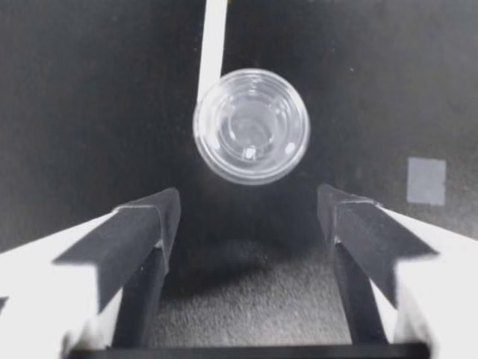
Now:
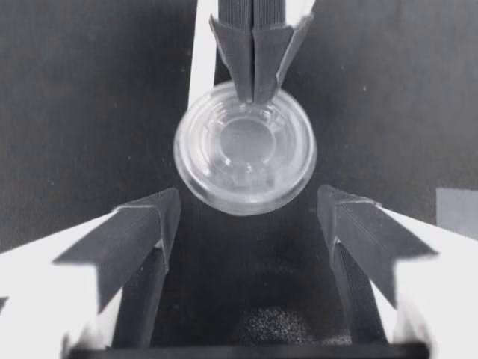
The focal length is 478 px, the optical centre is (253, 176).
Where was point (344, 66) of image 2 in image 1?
[334, 49]
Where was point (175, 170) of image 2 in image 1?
[187, 138]
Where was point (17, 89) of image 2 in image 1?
[50, 63]
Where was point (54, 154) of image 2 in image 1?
[83, 121]
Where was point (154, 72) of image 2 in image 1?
[169, 50]
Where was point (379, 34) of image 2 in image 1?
[366, 21]
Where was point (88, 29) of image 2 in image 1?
[110, 11]
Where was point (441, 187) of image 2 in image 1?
[412, 156]
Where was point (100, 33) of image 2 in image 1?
[121, 14]
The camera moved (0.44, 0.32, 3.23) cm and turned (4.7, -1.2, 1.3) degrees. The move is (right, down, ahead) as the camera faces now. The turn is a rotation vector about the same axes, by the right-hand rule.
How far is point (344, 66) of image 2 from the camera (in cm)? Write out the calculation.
Match in image 1: (334, 49)
Lens distortion: small
Without the rotation = (334, 49) rotated by (-4.7, 1.2, -1.3) degrees = (340, 88)
Shift in y = 88 - 66 = 22 px
Pixels from centre = 88 - 176 = -88 px
Depth = (focal length · move down - pixels from centre · move ahead) / shift = (478 · 0.32 - (-88) · 3.23) / 22 = (152.96 - (-284.24)) / 22 = 437.2 / 22 = 19.9 cm
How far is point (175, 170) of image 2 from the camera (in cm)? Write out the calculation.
Match in image 1: (187, 138)
Lens distortion: small
Without the rotation = (187, 138) rotated by (-4.7, 1.2, -1.3) degrees = (197, 179)
Shift in x = 197 - 175 = 22 px
Pixels from centre = 197 - 253 = -56 px
Depth = (focal length · move right - pixels from centre · move ahead) / shift = (478 · 0.44 - (-56) · 3.23) / 22 = (210.32 - (-180.88)) / 22 = 391.2 / 22 = 17.8 cm
